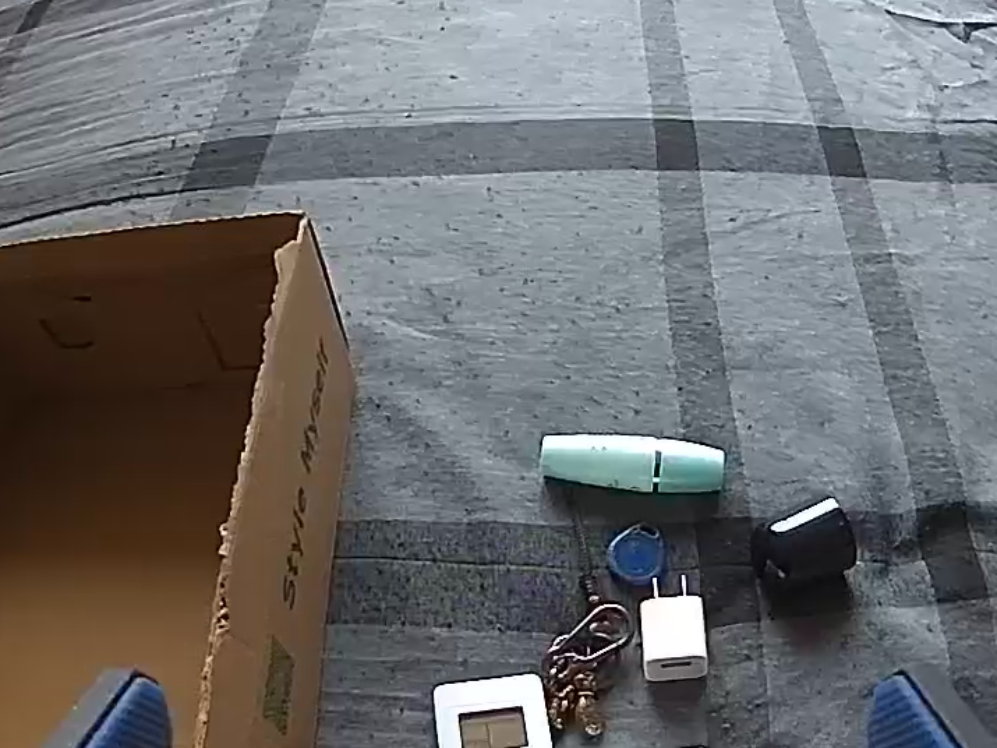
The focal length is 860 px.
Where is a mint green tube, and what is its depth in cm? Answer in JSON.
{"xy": [636, 464], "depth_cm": 39.7}
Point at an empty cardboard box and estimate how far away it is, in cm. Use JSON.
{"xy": [297, 517], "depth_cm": 34.0}
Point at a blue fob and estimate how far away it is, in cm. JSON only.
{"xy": [636, 554], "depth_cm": 39.1}
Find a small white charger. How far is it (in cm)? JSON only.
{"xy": [672, 634], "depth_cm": 35.3}
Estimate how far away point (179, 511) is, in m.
0.411
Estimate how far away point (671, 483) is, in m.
0.396
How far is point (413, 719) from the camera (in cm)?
35.3
